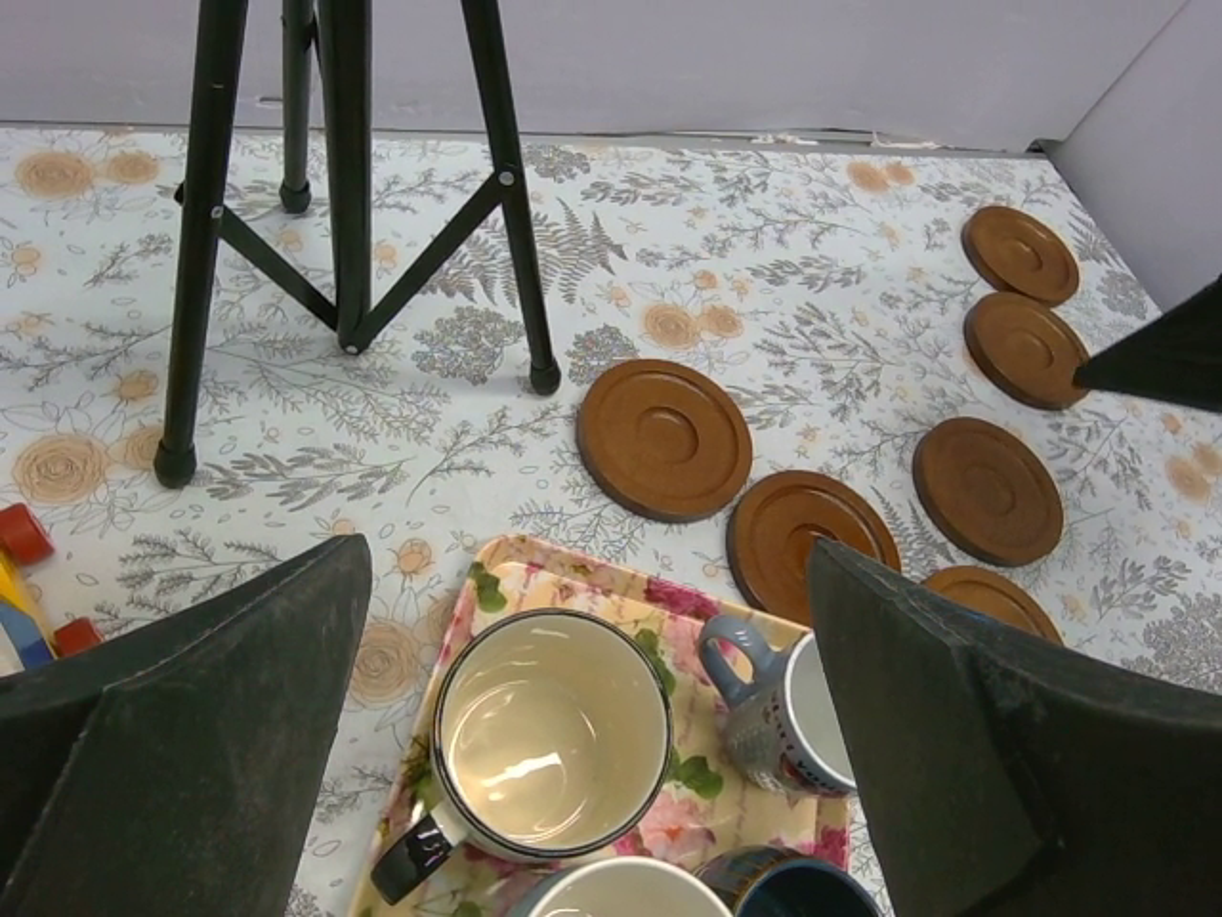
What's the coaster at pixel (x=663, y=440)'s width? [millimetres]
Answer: 107 mm.
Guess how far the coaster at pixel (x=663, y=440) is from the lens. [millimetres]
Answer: 455 mm.
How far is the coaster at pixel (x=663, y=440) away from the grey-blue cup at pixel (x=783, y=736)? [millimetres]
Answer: 199 mm.
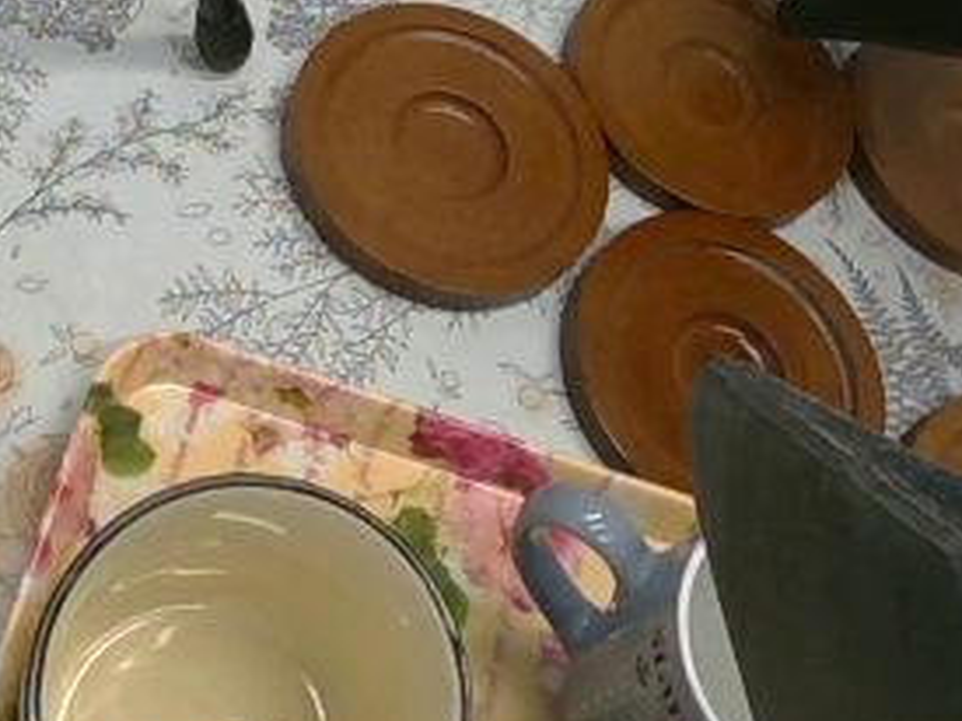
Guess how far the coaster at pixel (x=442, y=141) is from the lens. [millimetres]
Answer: 450 mm.
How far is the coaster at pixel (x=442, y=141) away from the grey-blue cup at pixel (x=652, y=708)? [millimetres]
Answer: 199 mm.
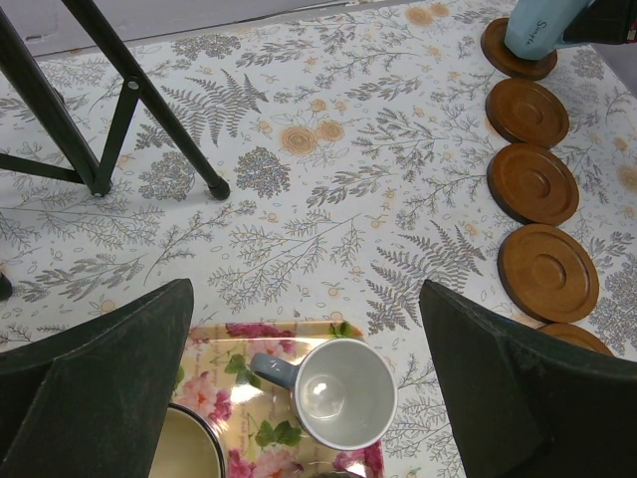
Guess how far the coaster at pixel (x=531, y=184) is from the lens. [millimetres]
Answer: 454 mm.
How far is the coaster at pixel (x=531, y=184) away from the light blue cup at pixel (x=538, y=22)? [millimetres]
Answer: 207 mm.
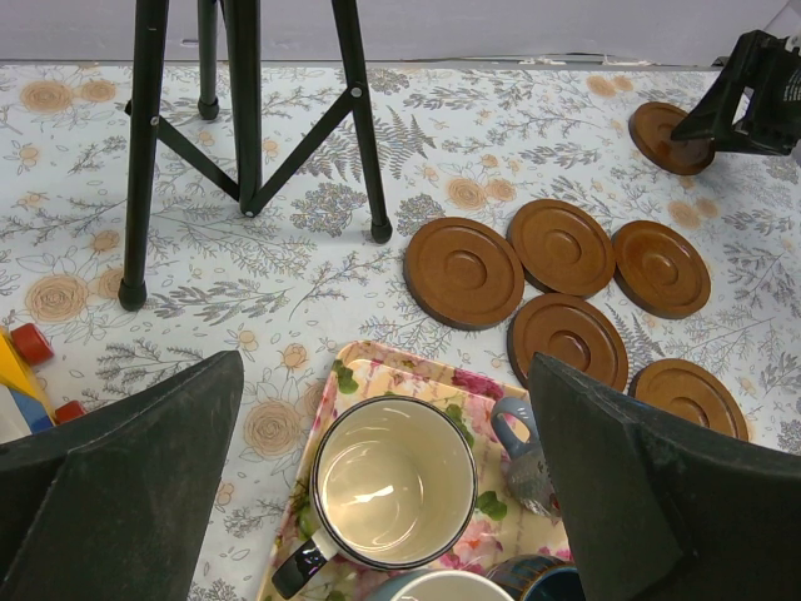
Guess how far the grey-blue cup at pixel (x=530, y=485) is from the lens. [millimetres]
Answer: 317 mm.
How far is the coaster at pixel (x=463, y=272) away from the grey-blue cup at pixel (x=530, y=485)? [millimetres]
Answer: 189 mm.
